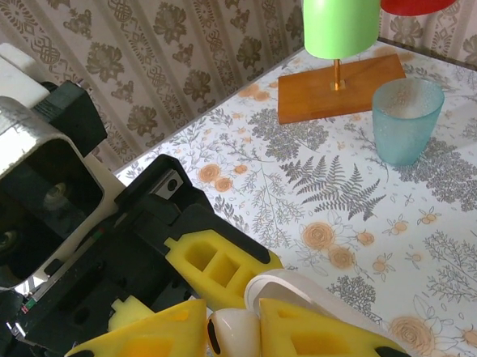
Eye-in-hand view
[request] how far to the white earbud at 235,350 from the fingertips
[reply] 1.2 cm
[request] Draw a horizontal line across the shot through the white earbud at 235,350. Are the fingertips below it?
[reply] no
